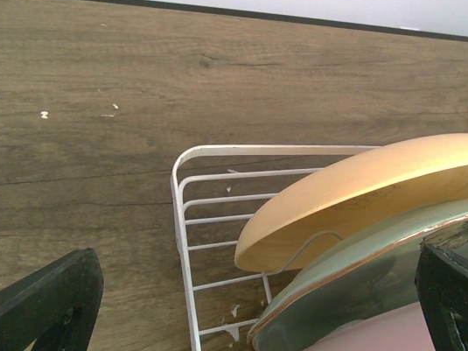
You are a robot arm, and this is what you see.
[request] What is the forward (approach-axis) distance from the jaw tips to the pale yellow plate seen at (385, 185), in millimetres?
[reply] 53mm
